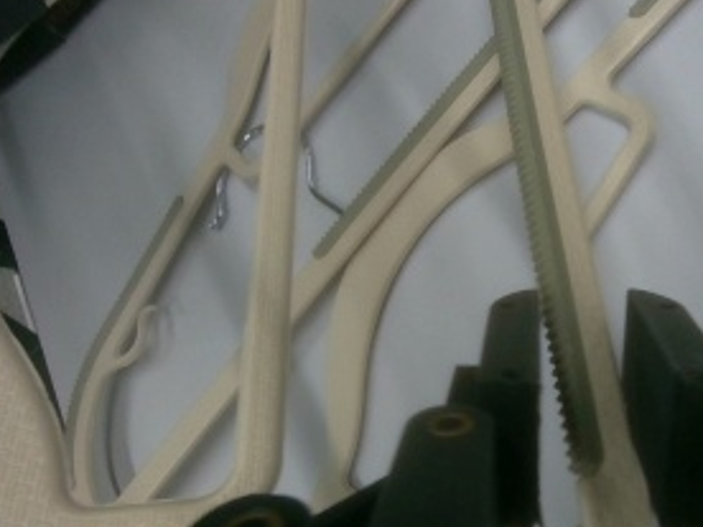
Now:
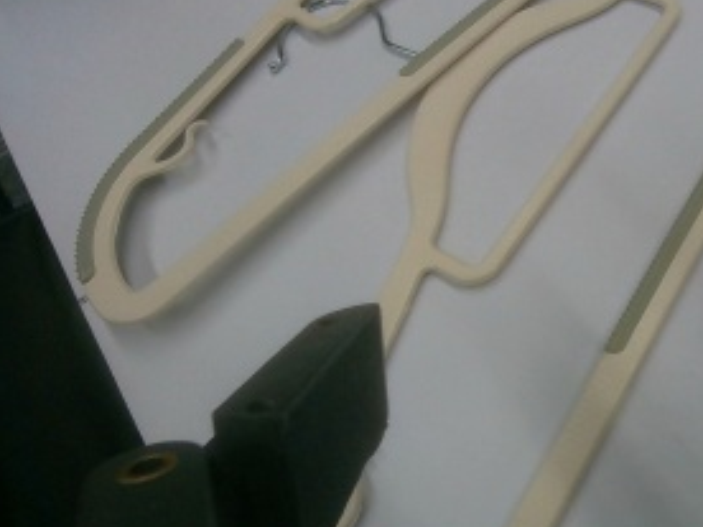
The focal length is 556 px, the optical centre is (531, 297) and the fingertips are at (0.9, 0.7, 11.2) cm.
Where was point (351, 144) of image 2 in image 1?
[276, 336]
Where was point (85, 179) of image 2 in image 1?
[80, 357]
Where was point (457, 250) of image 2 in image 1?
[370, 483]
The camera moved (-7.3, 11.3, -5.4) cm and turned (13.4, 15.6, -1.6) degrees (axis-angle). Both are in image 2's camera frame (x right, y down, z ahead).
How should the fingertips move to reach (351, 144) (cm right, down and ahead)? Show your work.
In image 1: (276, 336)
Lens distortion: small
Corrected for the turn = (276, 336) rotated by (-13.4, -15.6, 1.6) degrees = (36, 482)
Parallax in y = 482 - 144 = 338 px
Pixels from centre = 482 - 297 = 185 px
Depth = (focal length * move down - pixels from centre * move ahead) / parallax = (556 * 11.3 - 185 * (-5.4)) / 338 = (6282.8 - (-999)) / 338 = 7281.8 / 338 = 21.5 cm
Right of the camera = (x - centre x) * depth / focal length = (351 - 531) * 21.5 / 556 = -7.0 cm
Down from the camera = (y - centre y) * depth / focal length = (144 - 297) * 21.5 / 556 = -5.9 cm
From the fingertips = (right, down, depth) - fingertips = (-7.0, -5.9, 21.5) - (0.9, 0.7, 11.2) = (-7.9, -6.6, 10.3) cm
Between the fingers? no
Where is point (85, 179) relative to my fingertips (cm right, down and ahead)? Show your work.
In image 1: (80, 357)
Lens distortion: small
Corrected for the turn = (80, 357) rotated by (-13.4, -15.6, 1.6) degrees = (-306, 522)
Parallax in x = -306 - 85 = -391 px
Pixels from centre = -306 - 531 = -837 px
Depth = (focal length * move right - pixels from centre * move ahead) / parallax = (556 * (-7.3) - (-837) * (-5.4)) / (-391) = (-4058.8 - 4519.8) / (-391) = -8578.6 / (-391) = 21.9 cm
Right of the camera: about -17.8 cm
Down from the camera: about -4.7 cm
From the fingertips = (right, down, depth) - fingertips = (-17.8, -4.7, 21.9) - (0.9, 0.7, 11.2) = (-18.7, -5.4, 10.7) cm
Between the fingers? no
